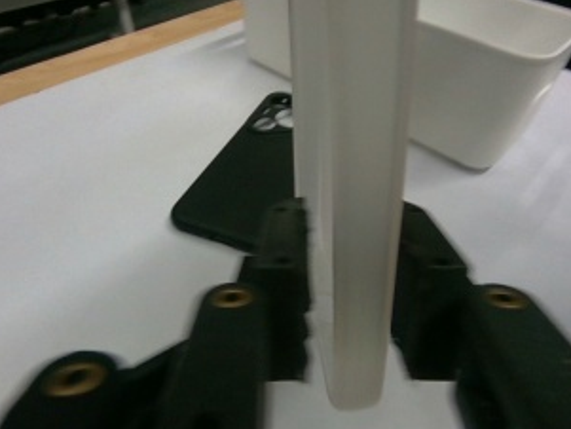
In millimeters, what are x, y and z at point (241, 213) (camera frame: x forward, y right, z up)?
(259, -27, 1)

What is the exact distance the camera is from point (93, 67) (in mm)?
444

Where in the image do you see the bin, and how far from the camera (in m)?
[494,78], 0.252 m

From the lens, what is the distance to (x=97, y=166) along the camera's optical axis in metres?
0.30

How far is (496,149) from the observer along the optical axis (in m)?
0.29

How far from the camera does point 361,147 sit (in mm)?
63

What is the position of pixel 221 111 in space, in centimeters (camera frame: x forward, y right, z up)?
(35.6, -5.5, 8.9)

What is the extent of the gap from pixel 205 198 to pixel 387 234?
0.684ft

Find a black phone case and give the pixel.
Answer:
(239, 188)

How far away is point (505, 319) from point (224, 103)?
33.2 centimetres

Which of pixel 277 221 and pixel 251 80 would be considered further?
pixel 251 80

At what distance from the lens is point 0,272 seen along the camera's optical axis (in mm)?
237

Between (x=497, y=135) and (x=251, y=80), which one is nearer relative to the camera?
(x=497, y=135)

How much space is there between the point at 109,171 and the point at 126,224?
0.06 meters

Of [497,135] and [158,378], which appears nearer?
[158,378]

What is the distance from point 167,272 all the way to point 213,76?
227 millimetres

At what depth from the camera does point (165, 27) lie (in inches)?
20.27

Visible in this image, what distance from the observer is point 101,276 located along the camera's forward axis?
236 mm

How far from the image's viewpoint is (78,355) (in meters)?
0.06
